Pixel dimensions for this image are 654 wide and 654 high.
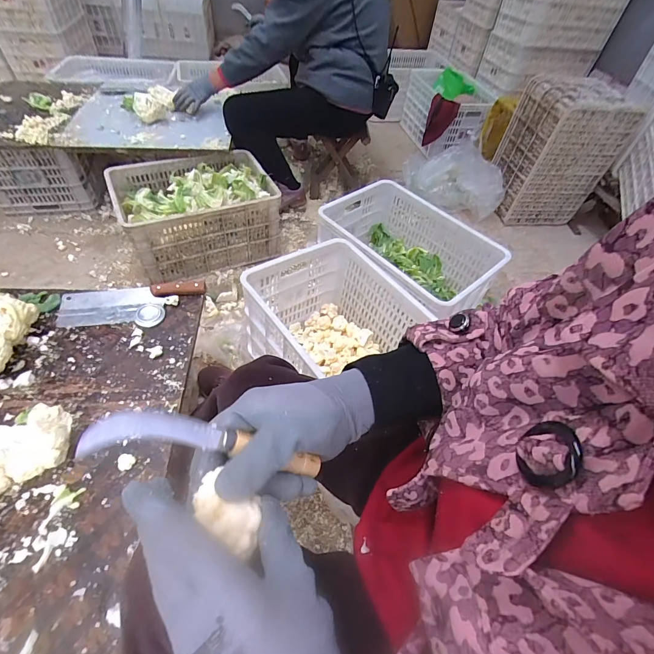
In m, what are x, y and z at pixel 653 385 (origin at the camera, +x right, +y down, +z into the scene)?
(0.149, 0.027, 0.162)

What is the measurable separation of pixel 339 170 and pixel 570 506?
1888 mm

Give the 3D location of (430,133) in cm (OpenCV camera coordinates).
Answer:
(58.8, -110.7, 201.9)

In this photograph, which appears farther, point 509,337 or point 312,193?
point 312,193

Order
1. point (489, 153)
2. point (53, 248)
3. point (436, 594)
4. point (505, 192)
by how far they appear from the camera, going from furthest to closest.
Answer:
point (489, 153)
point (505, 192)
point (53, 248)
point (436, 594)

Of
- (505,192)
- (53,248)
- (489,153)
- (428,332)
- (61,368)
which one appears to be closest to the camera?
(428,332)

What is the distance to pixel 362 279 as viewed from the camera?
1.039m

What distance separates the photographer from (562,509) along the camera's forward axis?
19.0cm

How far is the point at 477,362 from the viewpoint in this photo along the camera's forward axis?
0.353 meters

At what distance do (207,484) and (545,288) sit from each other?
1.091ft

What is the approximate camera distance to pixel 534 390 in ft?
0.793

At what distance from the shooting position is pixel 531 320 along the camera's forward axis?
0.968ft

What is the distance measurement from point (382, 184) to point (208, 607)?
4.237 ft

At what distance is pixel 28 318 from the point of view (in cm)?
71.1

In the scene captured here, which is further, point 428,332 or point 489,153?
point 489,153

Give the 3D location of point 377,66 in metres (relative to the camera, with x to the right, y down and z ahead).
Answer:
(0.226, -1.164, 1.577)

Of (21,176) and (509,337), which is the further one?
(21,176)

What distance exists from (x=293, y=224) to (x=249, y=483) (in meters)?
1.501

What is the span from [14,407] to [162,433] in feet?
1.963

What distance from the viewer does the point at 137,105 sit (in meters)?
1.457

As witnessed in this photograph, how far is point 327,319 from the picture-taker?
1.159 metres

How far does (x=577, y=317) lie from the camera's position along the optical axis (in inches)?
8.45

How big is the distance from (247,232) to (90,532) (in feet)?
3.360
